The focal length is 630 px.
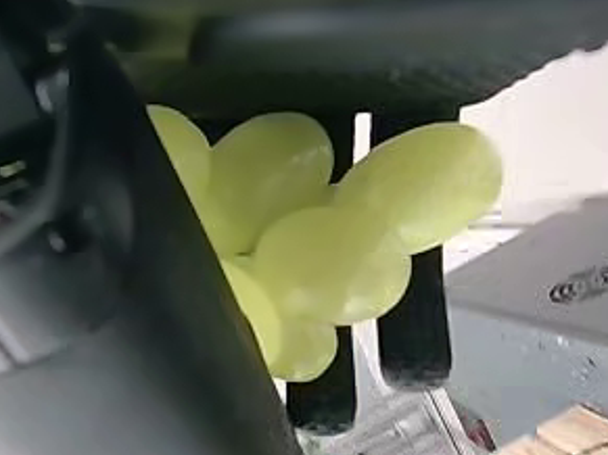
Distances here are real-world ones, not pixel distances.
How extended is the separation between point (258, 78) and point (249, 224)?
3.6 centimetres

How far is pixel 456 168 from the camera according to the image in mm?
123

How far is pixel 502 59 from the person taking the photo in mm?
77

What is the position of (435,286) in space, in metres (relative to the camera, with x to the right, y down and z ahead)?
(0.030, 0.014, 0.149)

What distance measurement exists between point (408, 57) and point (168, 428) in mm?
48

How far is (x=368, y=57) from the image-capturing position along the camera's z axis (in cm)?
7.1

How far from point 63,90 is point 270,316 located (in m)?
0.066

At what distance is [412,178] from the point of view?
0.122 metres

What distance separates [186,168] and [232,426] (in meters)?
0.057

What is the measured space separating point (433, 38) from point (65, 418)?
0.053 metres

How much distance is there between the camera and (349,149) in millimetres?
134

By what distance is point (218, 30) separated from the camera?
6.1cm

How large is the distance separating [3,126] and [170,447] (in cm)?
3.7

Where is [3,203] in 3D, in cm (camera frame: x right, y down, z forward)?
(-2.7, -0.2, 5.4)

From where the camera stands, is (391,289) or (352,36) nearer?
(352,36)

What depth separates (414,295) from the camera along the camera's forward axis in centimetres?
14.6

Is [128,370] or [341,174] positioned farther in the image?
[341,174]

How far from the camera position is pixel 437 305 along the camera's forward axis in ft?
0.490

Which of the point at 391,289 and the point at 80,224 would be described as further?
the point at 391,289

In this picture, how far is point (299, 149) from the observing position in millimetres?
124

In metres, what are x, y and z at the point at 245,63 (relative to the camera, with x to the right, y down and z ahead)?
(-0.007, -0.017, 0.070)
